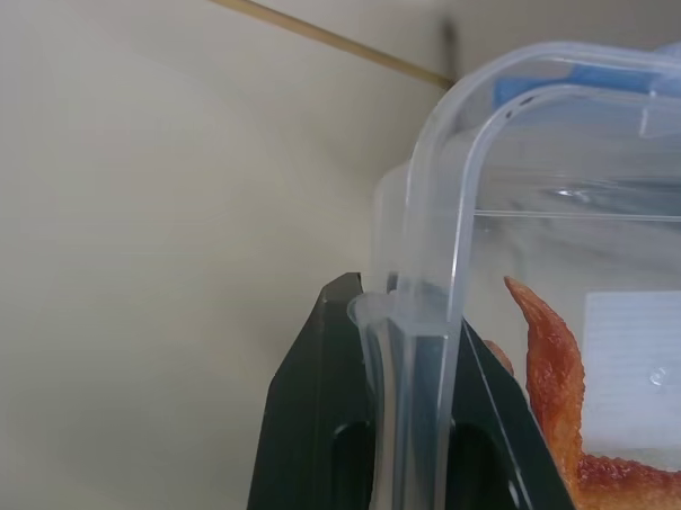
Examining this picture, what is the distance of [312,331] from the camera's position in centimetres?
7.3

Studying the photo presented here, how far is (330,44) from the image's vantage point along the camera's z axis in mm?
238

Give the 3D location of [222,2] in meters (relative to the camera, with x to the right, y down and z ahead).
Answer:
(-0.059, -0.128, 0.222)

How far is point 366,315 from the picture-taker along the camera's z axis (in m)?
0.073

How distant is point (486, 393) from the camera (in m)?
0.063

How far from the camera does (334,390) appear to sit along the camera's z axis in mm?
63

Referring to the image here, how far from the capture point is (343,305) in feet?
0.251

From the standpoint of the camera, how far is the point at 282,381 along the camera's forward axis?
6.6 cm

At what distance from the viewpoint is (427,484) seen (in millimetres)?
64

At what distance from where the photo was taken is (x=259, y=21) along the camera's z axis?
0.227 m
